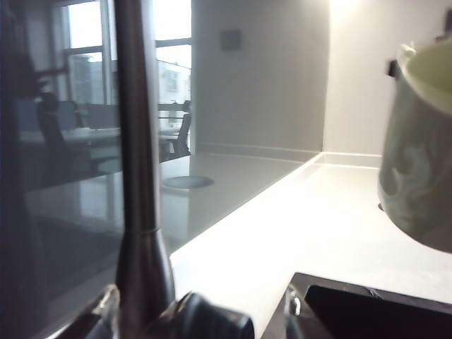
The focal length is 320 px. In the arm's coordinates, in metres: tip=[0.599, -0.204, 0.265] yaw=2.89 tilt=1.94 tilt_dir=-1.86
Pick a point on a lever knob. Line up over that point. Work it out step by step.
Lever knob: pixel (211, 323)
Going straight down, the gripper lands: below the image
Error right in the image ≈ -0.003 m
Error up in the image ≈ 0.047 m
Image right, in the arm's axes = (cos(yaw), sin(yaw)) = (cos(2.89), sin(2.89)) = (-0.969, 0.249)
Image up, in the arm's axes = (-sin(yaw), cos(yaw)) = (-0.249, -0.969)
Move = error right * image right + error up * image up = -0.003 * (-0.969, 0.249) + 0.047 * (-0.249, -0.969) = (-0.009, -0.046) m
Goal = tip + move = (0.599, -0.204) + (-0.009, -0.046) = (0.590, -0.250) m
Distance to move = sqrt((-0.009)^2 + (-0.046)^2) = 0.047 m
Lined up to begin with (within 0.02 m)? 0.047 >= 0.02, so no
